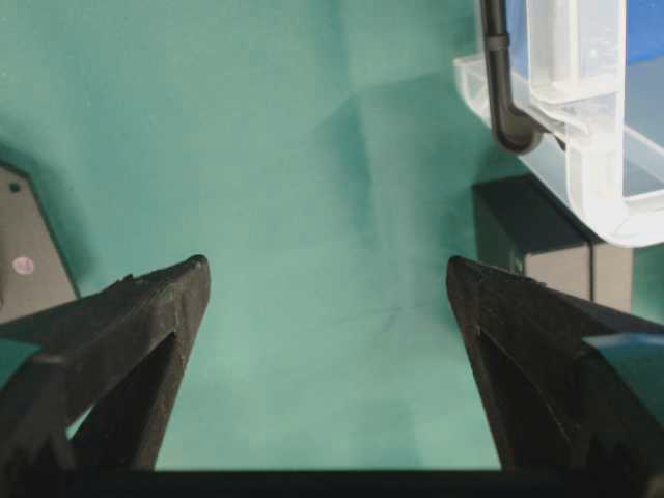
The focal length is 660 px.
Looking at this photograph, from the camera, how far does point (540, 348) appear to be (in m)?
0.11

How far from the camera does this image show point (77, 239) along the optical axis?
0.38 meters

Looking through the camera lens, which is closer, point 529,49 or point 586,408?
point 586,408

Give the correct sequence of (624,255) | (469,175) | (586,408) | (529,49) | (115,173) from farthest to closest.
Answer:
(469,175)
(115,173)
(624,255)
(529,49)
(586,408)

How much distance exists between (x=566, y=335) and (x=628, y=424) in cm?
2.2

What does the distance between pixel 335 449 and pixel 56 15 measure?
33.9 cm

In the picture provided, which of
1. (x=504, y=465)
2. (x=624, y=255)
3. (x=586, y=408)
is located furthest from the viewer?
(x=624, y=255)

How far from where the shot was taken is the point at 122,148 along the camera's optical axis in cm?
36.1

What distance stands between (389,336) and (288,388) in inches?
3.07

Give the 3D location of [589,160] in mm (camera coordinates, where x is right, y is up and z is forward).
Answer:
(88, 28, 216)

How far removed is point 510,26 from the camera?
0.856 feet

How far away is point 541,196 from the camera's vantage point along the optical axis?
0.37 m

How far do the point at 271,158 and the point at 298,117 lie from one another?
2.8 cm

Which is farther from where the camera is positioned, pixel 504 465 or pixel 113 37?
pixel 113 37

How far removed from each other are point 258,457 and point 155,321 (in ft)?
1.24

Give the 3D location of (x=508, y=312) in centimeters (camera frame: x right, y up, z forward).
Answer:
(3.5, -1.3, 12.4)

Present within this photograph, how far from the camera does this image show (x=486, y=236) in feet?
1.27

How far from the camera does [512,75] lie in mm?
270

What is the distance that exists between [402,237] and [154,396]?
0.946 ft

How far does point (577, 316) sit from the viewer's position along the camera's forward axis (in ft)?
0.38

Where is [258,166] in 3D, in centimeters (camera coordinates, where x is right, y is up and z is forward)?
(-3.5, 4.4, 37.5)

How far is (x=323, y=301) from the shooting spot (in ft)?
1.38
